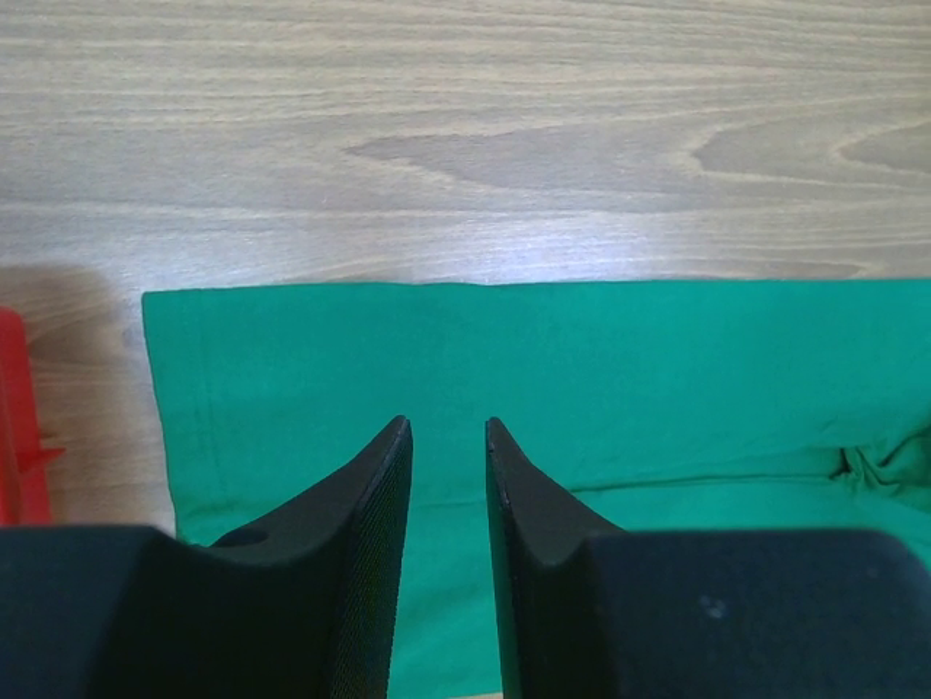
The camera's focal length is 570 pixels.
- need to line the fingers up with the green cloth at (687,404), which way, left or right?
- right
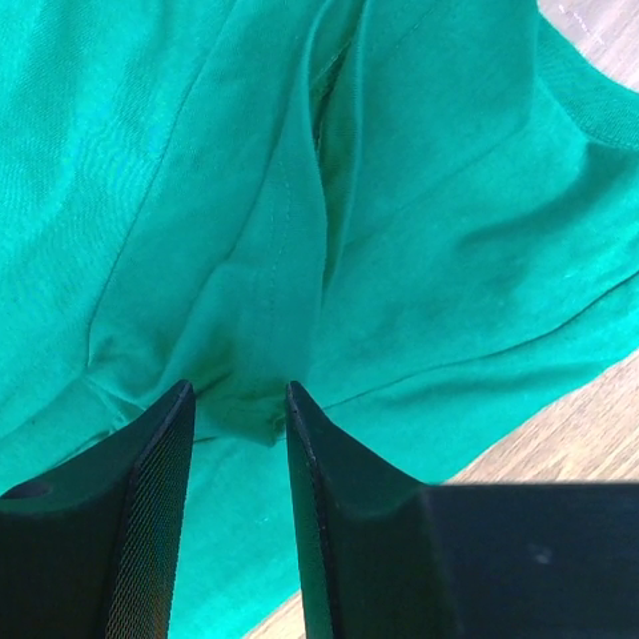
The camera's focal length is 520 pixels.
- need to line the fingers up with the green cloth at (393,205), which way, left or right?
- right
